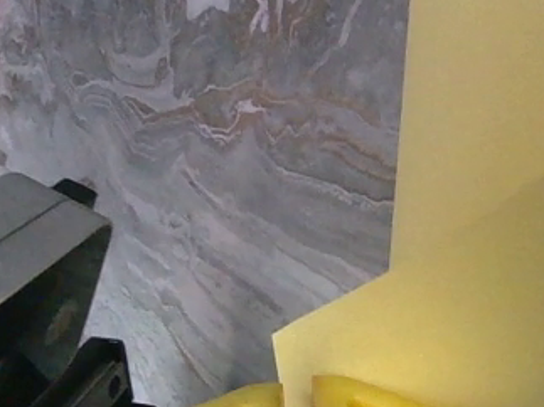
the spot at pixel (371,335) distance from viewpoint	8.4 centimetres
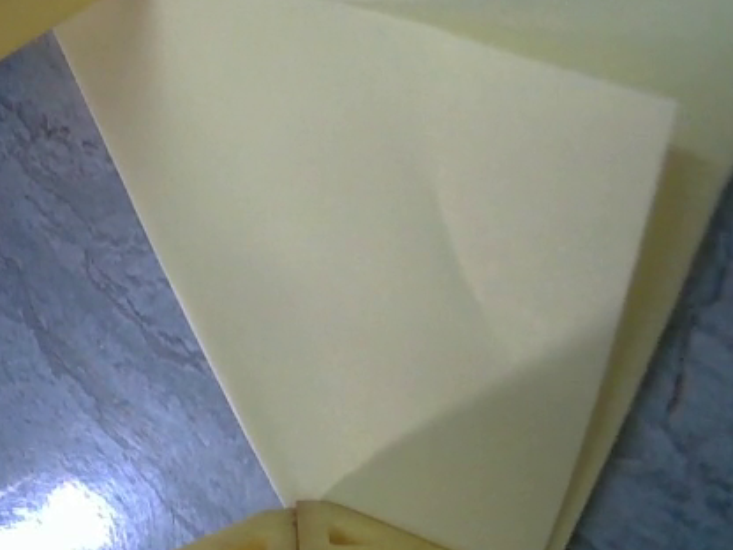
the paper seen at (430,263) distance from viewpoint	7.0 centimetres
